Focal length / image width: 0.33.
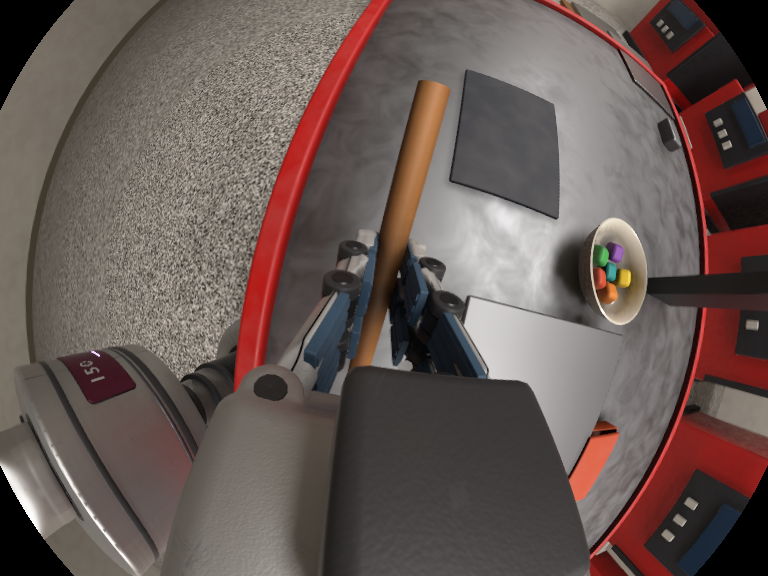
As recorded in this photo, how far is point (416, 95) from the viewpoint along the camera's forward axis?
0.101 metres

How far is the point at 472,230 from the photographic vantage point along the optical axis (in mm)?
283

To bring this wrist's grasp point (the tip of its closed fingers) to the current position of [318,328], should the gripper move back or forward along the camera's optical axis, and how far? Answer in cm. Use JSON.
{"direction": "back", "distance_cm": 7.9}

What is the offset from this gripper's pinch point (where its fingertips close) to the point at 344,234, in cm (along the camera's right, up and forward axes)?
(-4.5, 5.8, 13.4)

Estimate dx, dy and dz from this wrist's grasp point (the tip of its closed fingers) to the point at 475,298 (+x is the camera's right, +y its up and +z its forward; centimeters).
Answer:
(8.7, -1.3, 8.3)

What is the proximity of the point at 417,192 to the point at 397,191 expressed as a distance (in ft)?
0.035

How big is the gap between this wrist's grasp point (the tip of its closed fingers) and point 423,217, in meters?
0.161

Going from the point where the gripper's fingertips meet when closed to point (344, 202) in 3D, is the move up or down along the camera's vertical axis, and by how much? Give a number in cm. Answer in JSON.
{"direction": "up", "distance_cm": 9.7}

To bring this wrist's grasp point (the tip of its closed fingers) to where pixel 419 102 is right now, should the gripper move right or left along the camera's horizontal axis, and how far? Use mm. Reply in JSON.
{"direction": "right", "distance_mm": 18}

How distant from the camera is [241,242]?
1148 millimetres

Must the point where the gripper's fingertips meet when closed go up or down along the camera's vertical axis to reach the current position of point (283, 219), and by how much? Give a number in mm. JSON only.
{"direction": "up", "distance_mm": 73}

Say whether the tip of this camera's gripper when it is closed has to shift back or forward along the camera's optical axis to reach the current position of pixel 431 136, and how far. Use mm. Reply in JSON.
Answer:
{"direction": "back", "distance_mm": 40}

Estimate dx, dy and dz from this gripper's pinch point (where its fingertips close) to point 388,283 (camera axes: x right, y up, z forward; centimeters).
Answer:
(0.3, 0.0, 0.4)

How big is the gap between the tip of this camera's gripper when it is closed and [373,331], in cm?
4.1

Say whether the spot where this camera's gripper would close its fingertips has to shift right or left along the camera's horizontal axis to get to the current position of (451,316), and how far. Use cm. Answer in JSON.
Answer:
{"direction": "right", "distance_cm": 2.5}

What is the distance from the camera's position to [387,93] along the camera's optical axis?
0.936 ft

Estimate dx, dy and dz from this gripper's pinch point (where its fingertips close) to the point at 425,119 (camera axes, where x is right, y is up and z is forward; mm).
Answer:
(20, 79, -46)

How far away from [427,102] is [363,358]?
0.172 meters

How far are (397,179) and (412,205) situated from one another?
1.6cm

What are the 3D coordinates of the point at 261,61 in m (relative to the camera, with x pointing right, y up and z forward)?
(-0.881, 1.629, 1.163)
